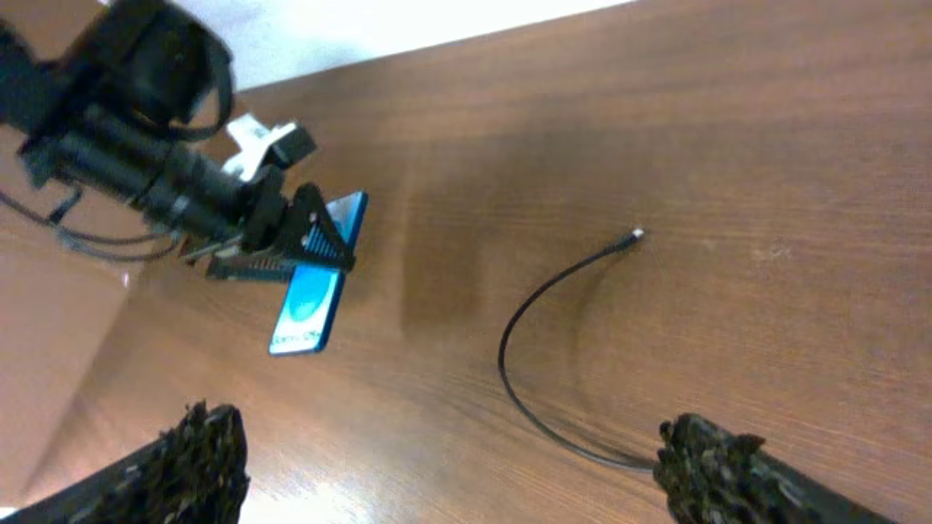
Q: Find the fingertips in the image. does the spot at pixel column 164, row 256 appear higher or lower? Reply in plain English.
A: In the image, the spot at pixel column 164, row 256 appears higher than the fingertips.
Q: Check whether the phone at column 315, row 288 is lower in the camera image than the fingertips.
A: No.
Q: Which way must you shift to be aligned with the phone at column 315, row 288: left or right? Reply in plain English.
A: To line up with the phone at column 315, row 288, the gripper must shift left.
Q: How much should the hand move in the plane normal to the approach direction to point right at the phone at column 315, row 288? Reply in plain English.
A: The sideways and vertical offset from the gripper's axis to the phone at column 315, row 288 is 12.8 centimeters left and 12.0 centimeters down.
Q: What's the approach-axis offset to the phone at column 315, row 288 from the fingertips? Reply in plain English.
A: For the fingertips to be even with the phone at column 315, row 288, the arm must advance 28.8 centimeters.
